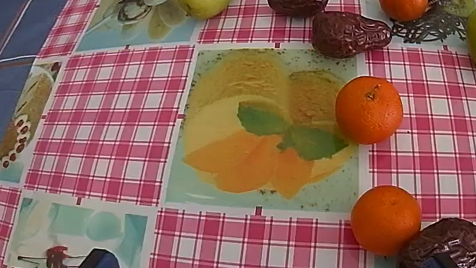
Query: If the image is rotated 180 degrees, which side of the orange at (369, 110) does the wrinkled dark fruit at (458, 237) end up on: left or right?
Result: Left.
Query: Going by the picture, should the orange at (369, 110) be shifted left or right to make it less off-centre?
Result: Left.
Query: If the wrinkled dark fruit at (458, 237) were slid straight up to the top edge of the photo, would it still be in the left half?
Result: No.
